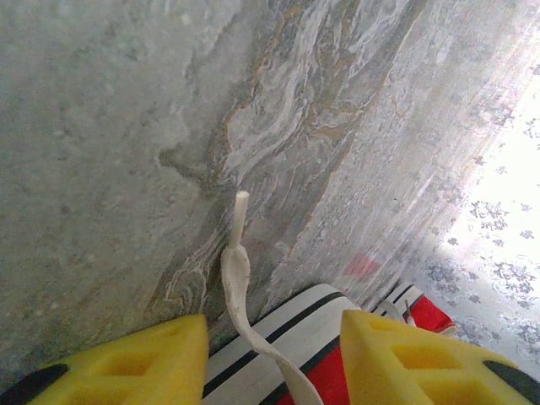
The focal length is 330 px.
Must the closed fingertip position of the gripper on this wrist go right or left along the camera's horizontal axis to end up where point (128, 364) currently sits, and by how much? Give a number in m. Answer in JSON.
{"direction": "left", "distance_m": 0.032}

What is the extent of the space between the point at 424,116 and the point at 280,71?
0.342 feet

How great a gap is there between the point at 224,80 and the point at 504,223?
19.06 inches

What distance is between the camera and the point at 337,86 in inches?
3.37

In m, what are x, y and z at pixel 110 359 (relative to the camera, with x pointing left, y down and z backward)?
(0.033, 0.033, -0.068)

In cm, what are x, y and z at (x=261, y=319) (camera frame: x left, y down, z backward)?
(0.4, 4.8, -13.5)

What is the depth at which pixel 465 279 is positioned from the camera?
47.0 centimetres

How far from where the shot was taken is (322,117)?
8.8cm

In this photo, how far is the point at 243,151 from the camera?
73mm

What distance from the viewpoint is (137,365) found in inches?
2.85

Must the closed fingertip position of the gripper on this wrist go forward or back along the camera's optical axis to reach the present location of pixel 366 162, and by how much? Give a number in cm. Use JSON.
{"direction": "forward", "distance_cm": 3.3}

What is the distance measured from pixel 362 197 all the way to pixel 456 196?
27.2 cm

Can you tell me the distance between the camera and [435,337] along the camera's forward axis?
2.85 inches

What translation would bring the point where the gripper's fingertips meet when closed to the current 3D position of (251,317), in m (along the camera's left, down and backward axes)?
(0.009, 0.009, -0.034)

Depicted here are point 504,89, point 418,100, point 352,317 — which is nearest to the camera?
point 352,317

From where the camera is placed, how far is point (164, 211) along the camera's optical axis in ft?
0.215

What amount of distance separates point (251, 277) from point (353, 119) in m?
0.060

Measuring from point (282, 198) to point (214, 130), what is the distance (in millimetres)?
37

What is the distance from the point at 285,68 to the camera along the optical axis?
0.225ft

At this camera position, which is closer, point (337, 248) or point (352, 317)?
point (352, 317)

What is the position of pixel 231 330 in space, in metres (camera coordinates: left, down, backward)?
(0.014, 0.046, -0.120)

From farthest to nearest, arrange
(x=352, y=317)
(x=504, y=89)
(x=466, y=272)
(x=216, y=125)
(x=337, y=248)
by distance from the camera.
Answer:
(x=466, y=272) > (x=504, y=89) > (x=337, y=248) > (x=352, y=317) > (x=216, y=125)

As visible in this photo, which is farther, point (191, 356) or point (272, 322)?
point (272, 322)

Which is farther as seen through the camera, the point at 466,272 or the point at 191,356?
the point at 466,272

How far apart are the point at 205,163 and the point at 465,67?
0.143 meters

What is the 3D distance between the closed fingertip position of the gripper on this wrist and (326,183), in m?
0.049

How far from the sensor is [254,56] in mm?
61
